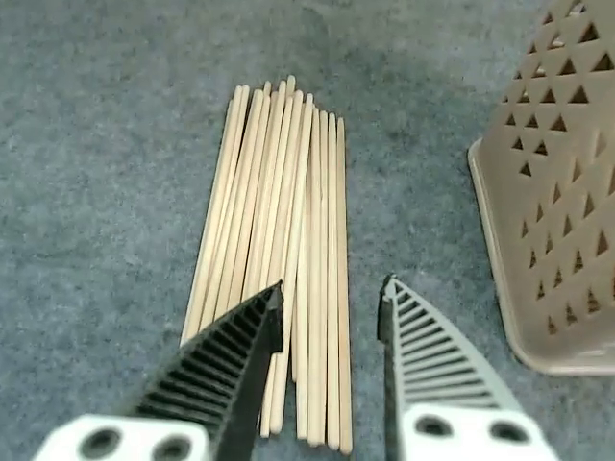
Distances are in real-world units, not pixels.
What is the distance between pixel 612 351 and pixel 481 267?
0.069m

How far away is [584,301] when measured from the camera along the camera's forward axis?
168 mm

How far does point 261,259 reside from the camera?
0.228 meters

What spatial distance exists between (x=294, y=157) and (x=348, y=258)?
0.070 meters

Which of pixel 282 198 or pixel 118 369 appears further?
pixel 282 198

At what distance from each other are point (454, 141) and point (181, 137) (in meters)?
0.174

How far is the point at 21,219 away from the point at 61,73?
11.8cm

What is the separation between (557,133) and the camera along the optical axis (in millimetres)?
182

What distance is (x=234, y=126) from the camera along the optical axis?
27.5 cm

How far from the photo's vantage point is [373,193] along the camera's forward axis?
0.848 feet

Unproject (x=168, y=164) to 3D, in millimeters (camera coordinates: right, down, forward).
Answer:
(-85, -41, 268)

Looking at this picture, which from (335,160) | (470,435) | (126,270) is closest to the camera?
(470,435)

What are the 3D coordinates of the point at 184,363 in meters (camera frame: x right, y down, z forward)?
(-0.027, 0.029, 0.096)

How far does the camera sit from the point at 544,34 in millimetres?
192

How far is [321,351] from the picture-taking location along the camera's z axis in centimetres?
20.9

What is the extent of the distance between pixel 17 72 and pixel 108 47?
0.063m

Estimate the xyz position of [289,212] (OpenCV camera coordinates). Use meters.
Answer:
(-0.009, -0.010, 0.242)

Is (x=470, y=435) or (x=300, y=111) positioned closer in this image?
(x=470, y=435)

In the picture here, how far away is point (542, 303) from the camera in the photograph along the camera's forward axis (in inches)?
7.62

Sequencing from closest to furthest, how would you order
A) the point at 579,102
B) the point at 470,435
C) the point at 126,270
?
the point at 470,435 < the point at 579,102 < the point at 126,270

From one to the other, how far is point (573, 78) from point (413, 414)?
0.521 feet

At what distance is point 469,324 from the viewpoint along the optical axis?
0.724 feet
